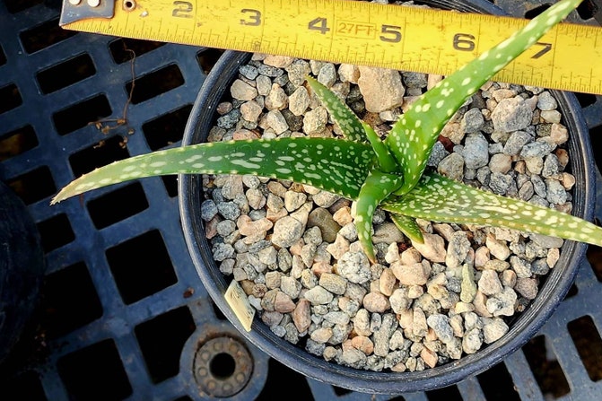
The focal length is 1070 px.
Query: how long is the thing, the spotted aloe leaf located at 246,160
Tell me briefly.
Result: Approximately 10.7 centimeters.
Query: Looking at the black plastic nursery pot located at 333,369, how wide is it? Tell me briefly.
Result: The black plastic nursery pot located at 333,369: about 15.5 centimeters.
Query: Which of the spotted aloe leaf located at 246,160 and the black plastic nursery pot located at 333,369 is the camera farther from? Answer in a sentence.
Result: It would be the black plastic nursery pot.
